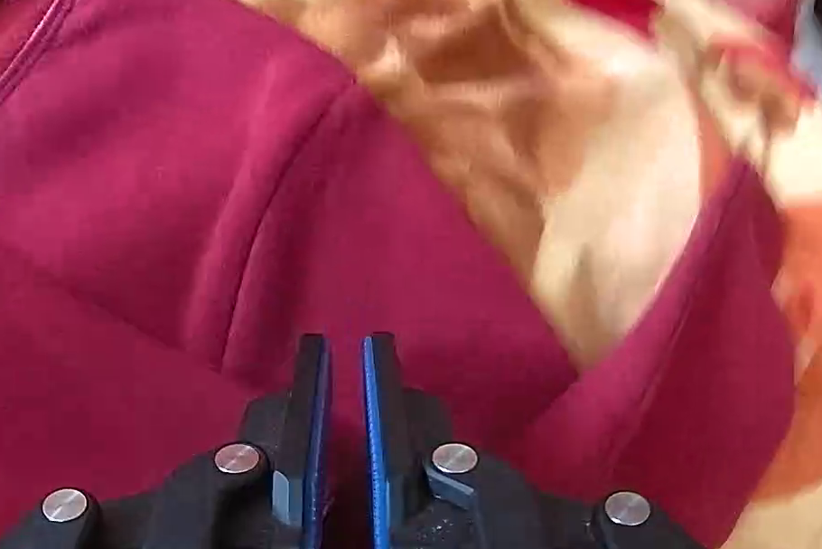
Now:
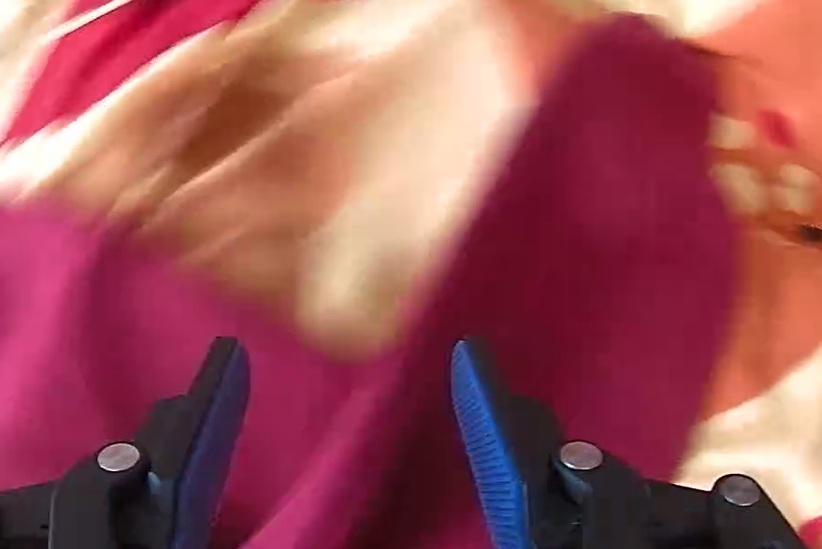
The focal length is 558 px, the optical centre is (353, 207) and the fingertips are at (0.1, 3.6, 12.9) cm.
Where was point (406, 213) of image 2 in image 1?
[603, 230]
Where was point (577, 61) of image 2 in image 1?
[738, 177]
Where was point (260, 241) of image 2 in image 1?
[495, 185]
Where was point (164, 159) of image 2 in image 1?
[400, 52]
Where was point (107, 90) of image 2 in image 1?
out of view
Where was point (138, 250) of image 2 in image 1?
[395, 126]
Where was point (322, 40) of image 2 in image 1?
[559, 32]
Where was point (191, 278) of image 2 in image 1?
[440, 185]
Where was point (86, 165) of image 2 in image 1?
[300, 9]
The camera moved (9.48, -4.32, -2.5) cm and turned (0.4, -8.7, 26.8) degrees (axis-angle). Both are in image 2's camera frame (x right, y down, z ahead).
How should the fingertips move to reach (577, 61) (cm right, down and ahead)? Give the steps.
In image 1: (738, 177)
Lens distortion: too large to triangulate
Depth by eye ~ 22.3 cm
Right of the camera ~ 9.8 cm
Down from the camera ~ -6.3 cm
Offset = (right, down, depth) - fingertips = (9.8, -6.3, 22.3) - (0.1, 3.6, 12.9) = (9.7, -9.9, 9.4) cm
Between the fingers? no
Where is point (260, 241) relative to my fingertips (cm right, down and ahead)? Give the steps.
In image 1: (495, 185)
Lens distortion: small
Corrected for the turn = (495, 185) rotated by (-0.4, 8.7, -26.8) degrees = (560, 103)
Parallax in x = 560 - 260 = 300 px
Pixels from centre = 560 - 353 = 207 px
Depth = (focal length * move right - pixels from centre * move ahead) / parallax = (558 * 9.48 - 207 * (-2.5)) / 300 = (5289.84 - (-517.5)) / 300 = 5807.34 / 300 = 19.4 cm
Right of the camera = (x - centre x) * depth / focal length = (260 - 353) * 19.4 / 558 = -3.2 cm
Down from the camera = (y - centre y) * depth / focal length = (241 - 207) * 19.4 / 558 = 1.2 cm
Offset = (right, down, depth) - fingertips = (-3.2, 1.2, 19.4) - (0.1, 3.6, 12.9) = (-3.3, -2.4, 6.5) cm
Between the fingers? no
